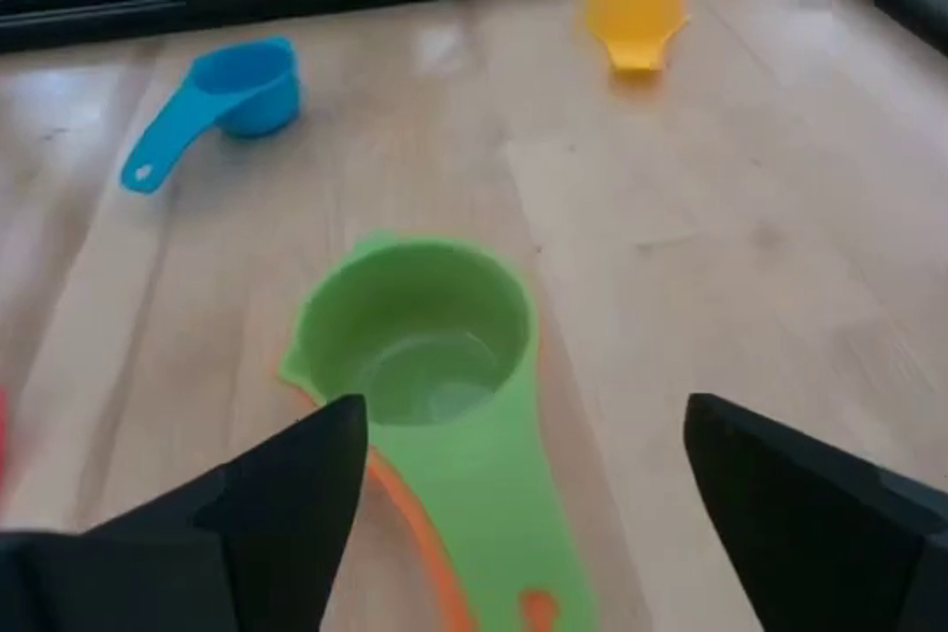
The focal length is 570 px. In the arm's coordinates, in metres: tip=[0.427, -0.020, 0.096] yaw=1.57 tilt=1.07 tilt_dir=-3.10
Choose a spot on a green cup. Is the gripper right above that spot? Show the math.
Green cup: at (415, 343)
Going straight down, the gripper lands at: (524, 531)
Gap right in the image ≈ -0.039 m
Gap up in the image ≈ 0.084 m
Image right, in the arm's axes = (cos(yaw), sin(yaw)) = (cos(1.57), sin(1.57)) = (0.001, 1.000)
Image up, in the arm's axes = (-sin(yaw), cos(yaw)) = (-1.000, 0.001)
Move = gap right · image right + gap up · image up = -0.039 · (0.001, 1.000) + 0.084 · (-1.000, 0.001) = (-0.084, -0.039) m
Target = tip + move = (0.427, -0.020) + (-0.084, -0.039) = (0.343, -0.059) m
Distance to move = √((-0.084)² + (-0.039)²) = 0.093 m
Lined up (within 0.02 m)? 0.093 ≥ 0.02, so no
